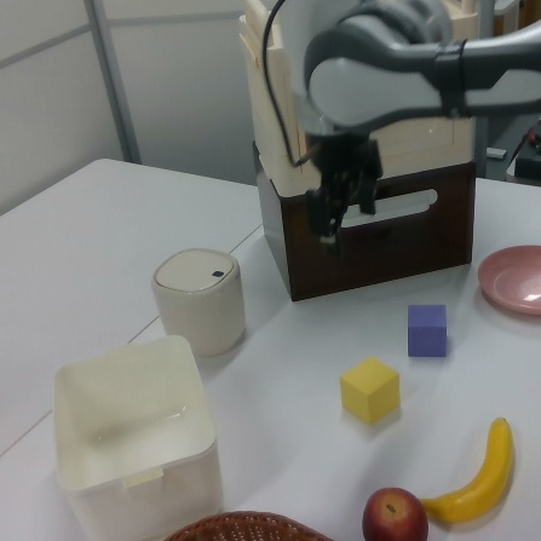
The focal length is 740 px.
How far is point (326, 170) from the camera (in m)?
0.866
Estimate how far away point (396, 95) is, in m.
0.653
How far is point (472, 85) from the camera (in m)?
0.622
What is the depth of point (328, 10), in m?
0.739
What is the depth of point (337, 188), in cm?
87.6
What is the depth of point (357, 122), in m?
0.688
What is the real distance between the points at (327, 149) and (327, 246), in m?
0.133
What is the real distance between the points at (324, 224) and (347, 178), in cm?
6.4
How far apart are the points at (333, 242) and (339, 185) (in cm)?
7.4
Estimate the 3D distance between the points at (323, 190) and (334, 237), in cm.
7.2
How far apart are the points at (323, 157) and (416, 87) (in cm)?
23.0
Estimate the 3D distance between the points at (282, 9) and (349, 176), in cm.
22.1
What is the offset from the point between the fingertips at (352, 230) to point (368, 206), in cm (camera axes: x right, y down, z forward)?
2.2, -3.3, 2.0
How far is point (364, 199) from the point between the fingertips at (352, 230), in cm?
4.8
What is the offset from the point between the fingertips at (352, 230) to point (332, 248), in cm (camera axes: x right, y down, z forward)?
-2.8, 2.4, -4.1
